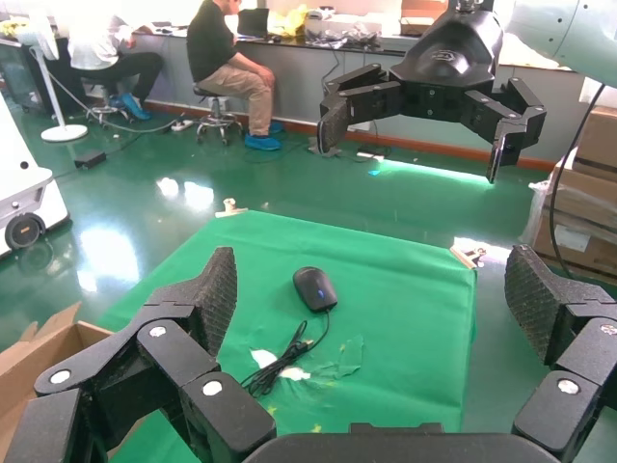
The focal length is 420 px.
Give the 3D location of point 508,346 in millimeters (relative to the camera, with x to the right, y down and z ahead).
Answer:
(785, 453, 1572)

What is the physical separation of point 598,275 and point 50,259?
258.5 cm

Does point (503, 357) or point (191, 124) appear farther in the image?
point (191, 124)

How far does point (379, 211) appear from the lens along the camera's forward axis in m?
2.48

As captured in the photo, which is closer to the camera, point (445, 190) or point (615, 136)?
point (615, 136)

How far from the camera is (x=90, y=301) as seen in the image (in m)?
1.90

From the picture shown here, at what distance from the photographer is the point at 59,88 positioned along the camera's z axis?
12.310 feet

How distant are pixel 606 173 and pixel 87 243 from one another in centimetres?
245.8

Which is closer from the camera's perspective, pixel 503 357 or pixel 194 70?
pixel 503 357

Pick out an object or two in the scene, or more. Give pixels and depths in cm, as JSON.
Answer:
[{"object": "black mouse", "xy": [314, 289], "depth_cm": 73.6}]

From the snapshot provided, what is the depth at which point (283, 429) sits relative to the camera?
1.794ft

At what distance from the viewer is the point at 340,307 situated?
73.5cm

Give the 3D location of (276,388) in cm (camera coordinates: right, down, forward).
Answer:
(-4.5, 22.3, 59.8)

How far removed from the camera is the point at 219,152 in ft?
10.68

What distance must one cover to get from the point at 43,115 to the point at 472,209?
148.47 inches

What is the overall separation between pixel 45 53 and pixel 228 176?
1790 millimetres

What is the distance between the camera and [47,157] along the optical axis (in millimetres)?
3205

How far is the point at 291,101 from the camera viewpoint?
3.50 metres
